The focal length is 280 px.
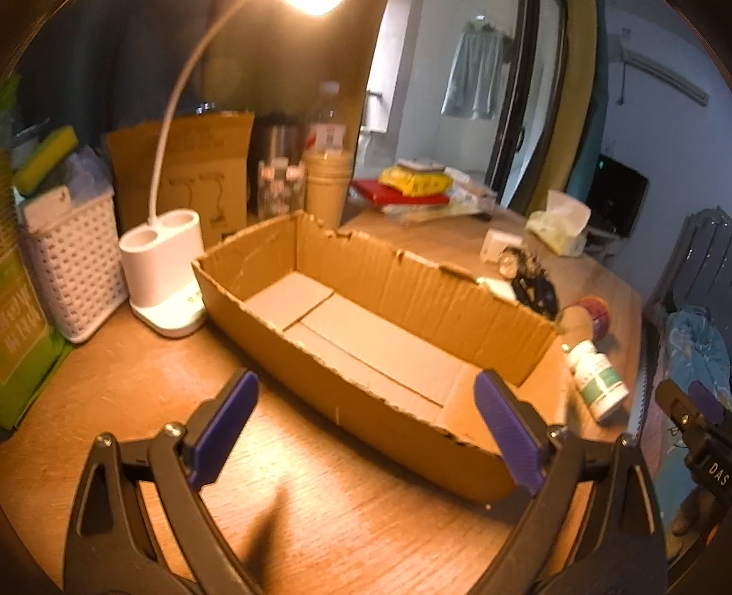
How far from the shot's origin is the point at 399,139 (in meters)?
2.158

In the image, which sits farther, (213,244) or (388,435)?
(213,244)

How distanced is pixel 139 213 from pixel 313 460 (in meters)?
0.294

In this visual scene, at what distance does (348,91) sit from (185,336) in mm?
429

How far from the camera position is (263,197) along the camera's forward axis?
0.316m

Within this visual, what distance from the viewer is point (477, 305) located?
200 mm

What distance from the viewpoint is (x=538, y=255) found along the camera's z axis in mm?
452

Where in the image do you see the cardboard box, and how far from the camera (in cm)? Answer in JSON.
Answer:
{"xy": [366, 348], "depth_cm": 22.5}

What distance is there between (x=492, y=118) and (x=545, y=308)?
176.7 cm

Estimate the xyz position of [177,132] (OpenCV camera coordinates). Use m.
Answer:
(-0.180, -0.157, 0.193)

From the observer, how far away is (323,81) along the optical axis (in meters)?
0.355

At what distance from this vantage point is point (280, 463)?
0.138 meters

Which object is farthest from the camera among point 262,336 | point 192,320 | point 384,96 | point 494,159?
point 384,96

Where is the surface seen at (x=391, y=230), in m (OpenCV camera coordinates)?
(0.044, -0.101, 0.432)

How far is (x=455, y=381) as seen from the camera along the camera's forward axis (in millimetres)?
206

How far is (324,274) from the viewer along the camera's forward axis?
273 mm

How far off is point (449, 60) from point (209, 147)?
2.472 meters

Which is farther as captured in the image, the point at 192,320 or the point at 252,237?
the point at 252,237
